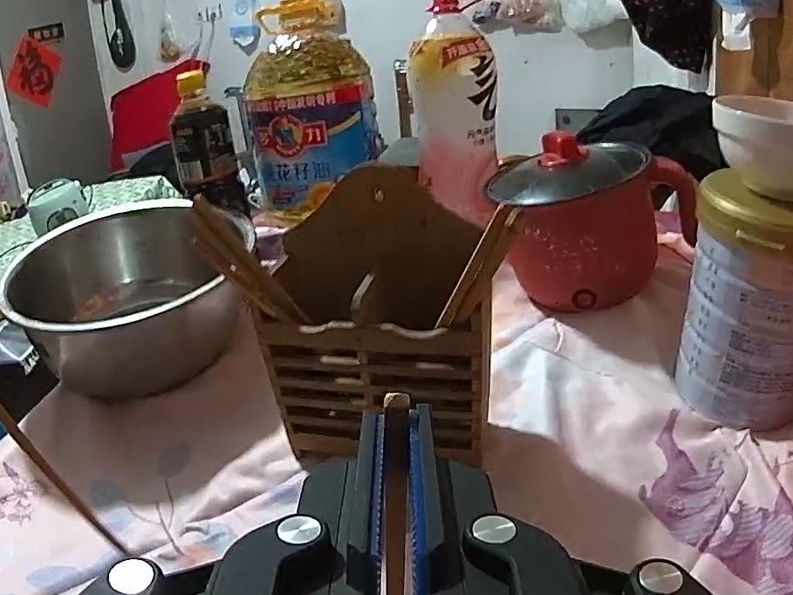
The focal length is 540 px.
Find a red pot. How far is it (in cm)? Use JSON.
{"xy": [588, 236], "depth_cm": 45.1}
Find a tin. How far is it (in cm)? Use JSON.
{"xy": [758, 305], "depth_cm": 30.5}
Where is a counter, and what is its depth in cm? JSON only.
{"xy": [616, 428], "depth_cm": 37.5}
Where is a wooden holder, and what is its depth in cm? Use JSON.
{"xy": [387, 359], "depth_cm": 32.6}
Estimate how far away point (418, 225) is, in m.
0.341
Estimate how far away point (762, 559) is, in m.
0.245
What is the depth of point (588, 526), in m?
0.301
